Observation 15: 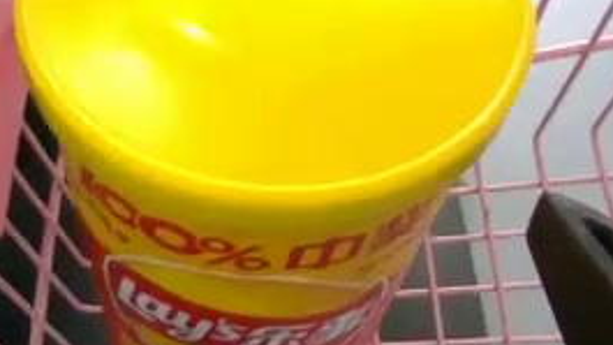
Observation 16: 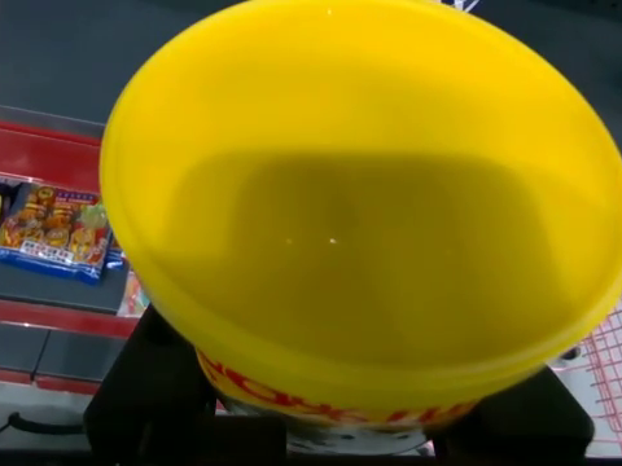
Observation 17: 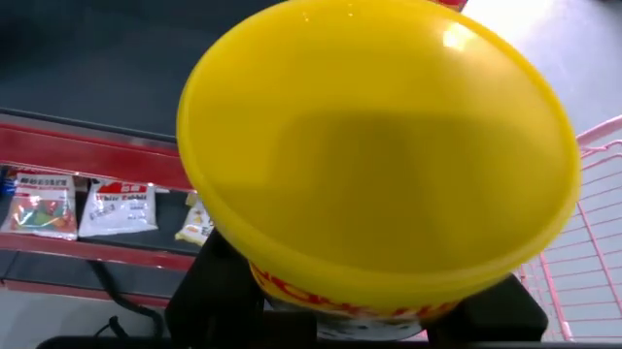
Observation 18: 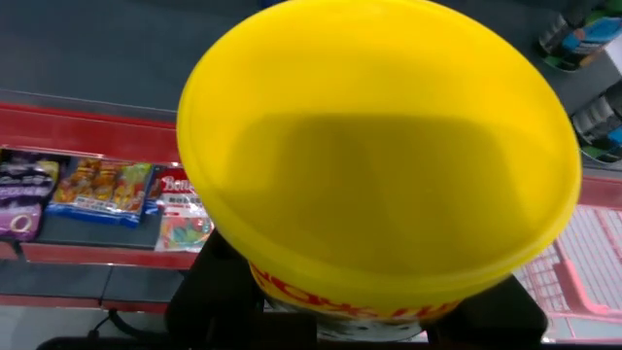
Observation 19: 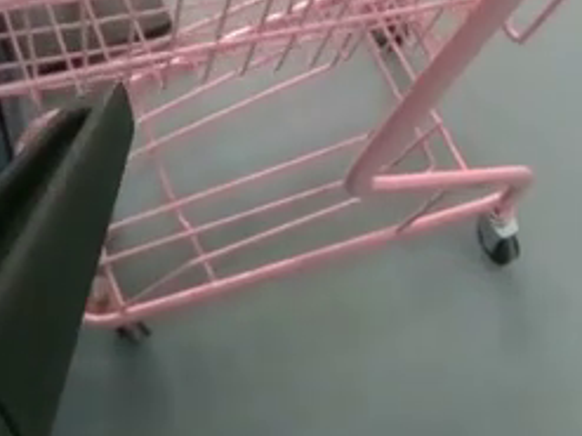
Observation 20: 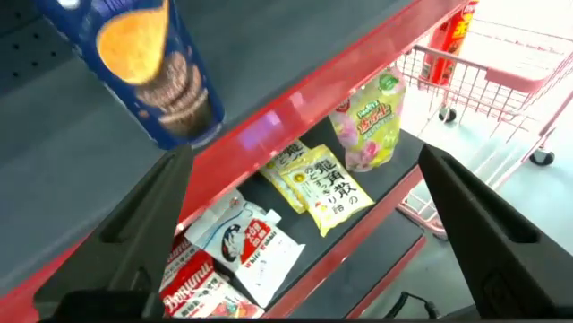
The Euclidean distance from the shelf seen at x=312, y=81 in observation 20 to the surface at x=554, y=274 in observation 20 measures 21.7 cm.
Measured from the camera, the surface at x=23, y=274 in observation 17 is 90.6 cm away.
